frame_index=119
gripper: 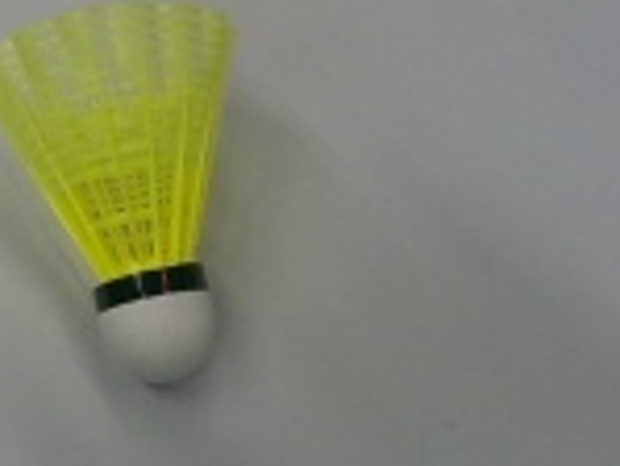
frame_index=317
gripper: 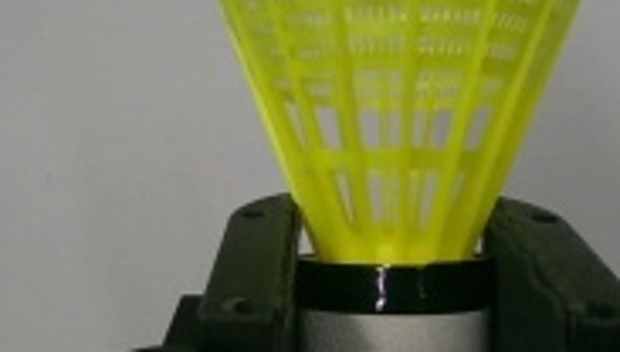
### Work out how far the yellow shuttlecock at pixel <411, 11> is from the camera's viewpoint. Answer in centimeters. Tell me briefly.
It's 6.9 centimetres away.

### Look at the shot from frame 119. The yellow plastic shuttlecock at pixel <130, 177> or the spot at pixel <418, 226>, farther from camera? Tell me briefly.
That would be the spot at pixel <418, 226>.

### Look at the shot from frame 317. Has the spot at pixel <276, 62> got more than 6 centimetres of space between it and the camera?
yes

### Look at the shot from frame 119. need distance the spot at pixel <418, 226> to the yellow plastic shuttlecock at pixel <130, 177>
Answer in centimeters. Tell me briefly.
It comes to 8.2 centimetres.

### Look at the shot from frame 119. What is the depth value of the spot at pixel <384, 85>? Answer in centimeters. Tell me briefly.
26.4 centimetres.

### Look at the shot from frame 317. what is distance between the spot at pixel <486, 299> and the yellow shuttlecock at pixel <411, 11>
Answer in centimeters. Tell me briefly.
~3.7 centimetres

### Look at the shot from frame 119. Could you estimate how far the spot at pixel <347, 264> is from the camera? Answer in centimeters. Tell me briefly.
It's 23.5 centimetres away.

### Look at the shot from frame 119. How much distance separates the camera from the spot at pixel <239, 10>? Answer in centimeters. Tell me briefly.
Approximately 27.0 centimetres.

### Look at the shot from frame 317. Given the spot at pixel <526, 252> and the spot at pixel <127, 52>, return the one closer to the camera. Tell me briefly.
The spot at pixel <526, 252> is nearer the lens.

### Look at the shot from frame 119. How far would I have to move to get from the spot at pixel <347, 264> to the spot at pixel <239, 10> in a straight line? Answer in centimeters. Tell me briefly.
Roughly 8.7 centimetres.

